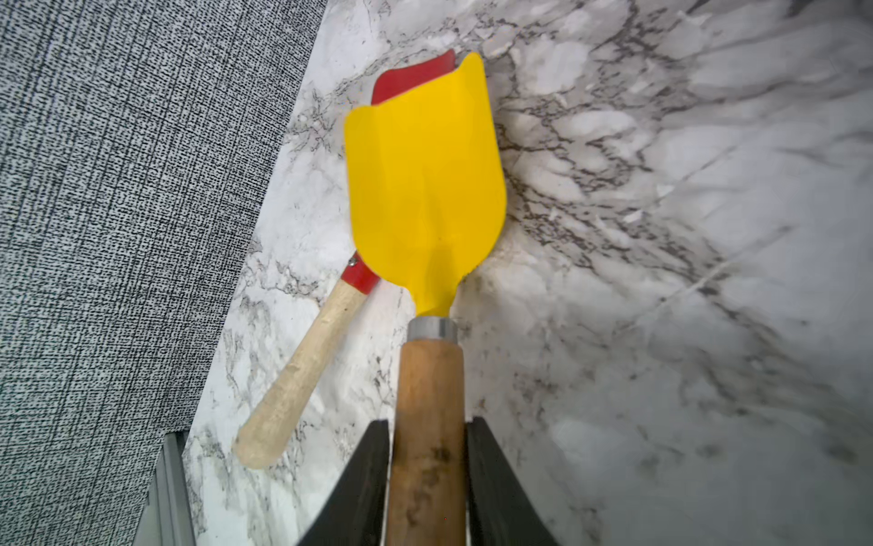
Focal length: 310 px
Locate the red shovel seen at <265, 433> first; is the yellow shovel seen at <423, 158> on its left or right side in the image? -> Right.
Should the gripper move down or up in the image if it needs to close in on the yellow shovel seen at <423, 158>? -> Up.
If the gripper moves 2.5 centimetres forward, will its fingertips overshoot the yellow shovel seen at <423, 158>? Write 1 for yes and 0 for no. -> 0
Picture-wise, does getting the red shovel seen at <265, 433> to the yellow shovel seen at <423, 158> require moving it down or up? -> Up.
